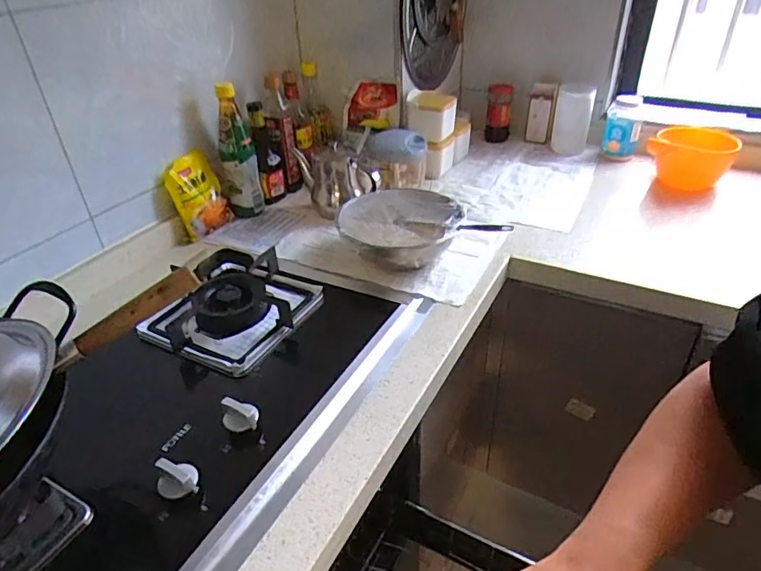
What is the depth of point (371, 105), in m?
1.095
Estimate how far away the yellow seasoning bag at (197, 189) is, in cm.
98.7
